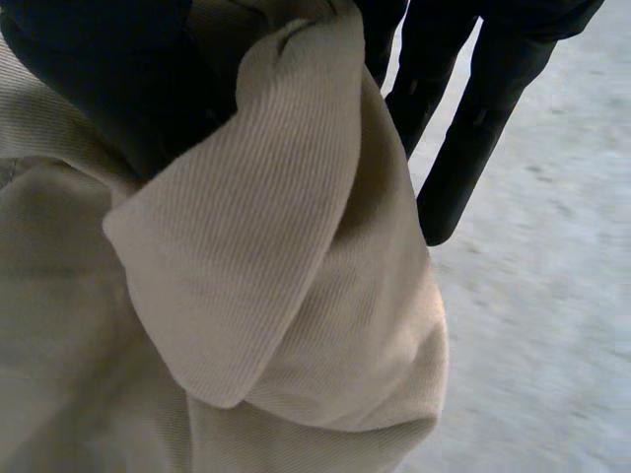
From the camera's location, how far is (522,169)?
2.050 ft

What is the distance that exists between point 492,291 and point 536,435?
0.192 meters

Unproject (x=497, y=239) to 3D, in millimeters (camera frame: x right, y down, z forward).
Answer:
(279, 10, 583)

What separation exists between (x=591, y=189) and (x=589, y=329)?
229 millimetres

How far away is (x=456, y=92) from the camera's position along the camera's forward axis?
66.1 cm

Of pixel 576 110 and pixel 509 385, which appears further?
pixel 576 110

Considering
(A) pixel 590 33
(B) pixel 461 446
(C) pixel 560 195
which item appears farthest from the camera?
(A) pixel 590 33

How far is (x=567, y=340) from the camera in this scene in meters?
0.545

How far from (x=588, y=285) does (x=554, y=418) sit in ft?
0.661

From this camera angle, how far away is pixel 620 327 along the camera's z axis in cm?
55.9

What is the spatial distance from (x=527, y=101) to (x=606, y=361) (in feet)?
1.408

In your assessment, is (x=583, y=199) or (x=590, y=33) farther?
(x=590, y=33)

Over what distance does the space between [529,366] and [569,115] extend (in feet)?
1.434

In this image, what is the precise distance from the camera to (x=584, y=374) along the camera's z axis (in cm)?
53.2

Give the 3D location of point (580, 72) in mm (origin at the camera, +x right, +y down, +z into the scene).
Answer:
(488, -293, 700)

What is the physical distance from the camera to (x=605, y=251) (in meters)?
0.594

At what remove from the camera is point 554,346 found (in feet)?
1.774

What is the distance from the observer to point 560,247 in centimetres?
58.9

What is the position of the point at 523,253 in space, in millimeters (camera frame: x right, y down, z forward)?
(317, 31, 580)

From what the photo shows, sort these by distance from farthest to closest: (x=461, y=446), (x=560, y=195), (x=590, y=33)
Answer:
(x=590, y=33) > (x=560, y=195) > (x=461, y=446)

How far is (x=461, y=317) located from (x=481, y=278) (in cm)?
6.7

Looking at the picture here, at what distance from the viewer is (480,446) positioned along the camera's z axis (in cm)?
49.2

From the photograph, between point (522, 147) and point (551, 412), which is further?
point (522, 147)
